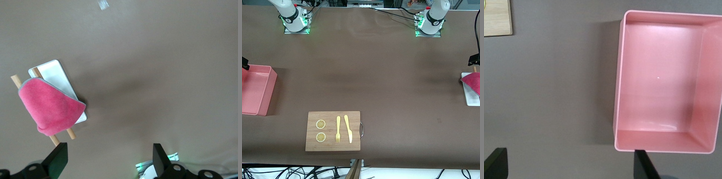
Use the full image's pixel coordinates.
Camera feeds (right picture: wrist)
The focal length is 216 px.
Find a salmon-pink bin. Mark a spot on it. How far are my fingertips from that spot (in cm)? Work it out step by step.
Where the fingertips would meet: at (572, 153), depth ≈ 16.4 cm
Salmon-pink bin: at (620, 80), depth ≈ 47.8 cm
Forward = object depth - fingertip depth = 47.8 - 16.4 = 31.4 cm
Right of the fingertips ≈ 8.5 cm
Down from the fingertips ≈ -4.8 cm
Distance = sqrt(forward^2 + right^2 + down^2) = sqrt(31.4^2 + 8.5^2 + (-4.8)^2) = 32.9 cm
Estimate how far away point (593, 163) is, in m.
0.616
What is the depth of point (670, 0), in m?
0.544
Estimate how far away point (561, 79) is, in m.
0.574
